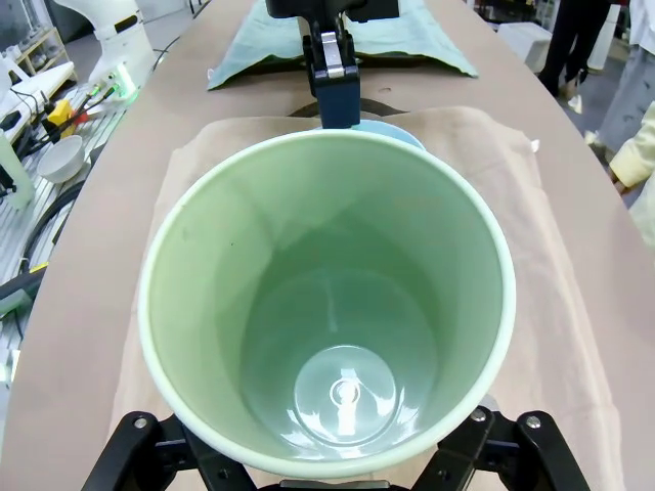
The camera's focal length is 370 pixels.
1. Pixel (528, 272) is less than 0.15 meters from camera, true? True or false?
False.
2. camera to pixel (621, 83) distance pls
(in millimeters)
Around 1233 millimeters.
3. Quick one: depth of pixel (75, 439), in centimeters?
Around 20.3 centimeters.
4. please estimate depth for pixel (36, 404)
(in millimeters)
Around 216 millimeters.
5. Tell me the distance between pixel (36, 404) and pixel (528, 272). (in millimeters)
Around 403 millimeters.
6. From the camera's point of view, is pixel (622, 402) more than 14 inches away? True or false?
False.
